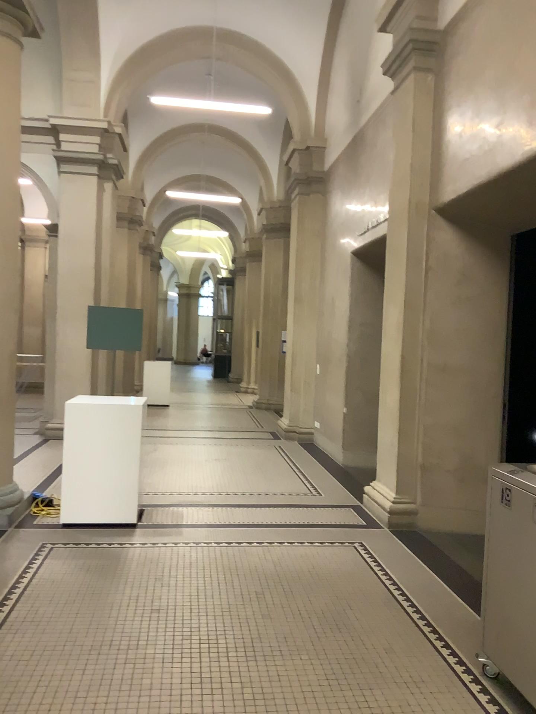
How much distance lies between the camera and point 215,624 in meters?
3.20

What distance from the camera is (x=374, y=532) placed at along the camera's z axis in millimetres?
4855

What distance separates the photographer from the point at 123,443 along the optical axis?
15.9 feet

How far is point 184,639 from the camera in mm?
3043

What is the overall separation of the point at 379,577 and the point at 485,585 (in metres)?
1.23

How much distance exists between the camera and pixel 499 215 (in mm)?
4539

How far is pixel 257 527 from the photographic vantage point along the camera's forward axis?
4.88 m

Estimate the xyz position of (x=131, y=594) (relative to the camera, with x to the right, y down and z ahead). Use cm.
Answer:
(-80, 145, 353)

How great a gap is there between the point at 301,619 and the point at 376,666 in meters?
0.55

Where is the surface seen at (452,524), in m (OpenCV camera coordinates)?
(1.55, 1.47, 4.98)

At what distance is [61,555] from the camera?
410 centimetres

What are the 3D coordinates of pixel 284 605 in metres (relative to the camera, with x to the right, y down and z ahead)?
(0.10, 1.50, 3.48)

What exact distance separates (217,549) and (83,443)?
1.41 metres

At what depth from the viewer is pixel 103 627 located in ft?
10.2

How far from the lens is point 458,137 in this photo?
15.2 ft

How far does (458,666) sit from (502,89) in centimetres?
349
